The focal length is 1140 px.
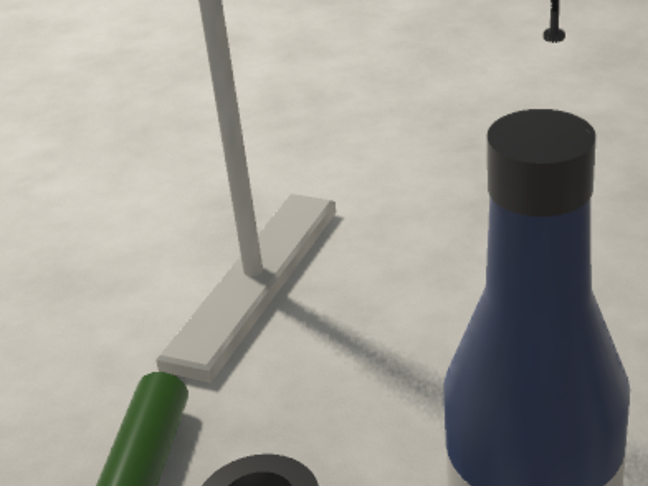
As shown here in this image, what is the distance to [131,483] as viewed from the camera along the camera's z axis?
503 millimetres

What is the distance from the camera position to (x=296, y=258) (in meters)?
0.657

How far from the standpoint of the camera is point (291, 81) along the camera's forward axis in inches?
33.61

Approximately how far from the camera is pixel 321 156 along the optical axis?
2.498 ft

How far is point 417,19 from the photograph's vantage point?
92.8 cm

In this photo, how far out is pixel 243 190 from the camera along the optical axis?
60.7 cm

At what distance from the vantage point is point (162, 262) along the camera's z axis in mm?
678

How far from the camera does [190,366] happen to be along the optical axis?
584 mm

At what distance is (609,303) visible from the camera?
0.607m
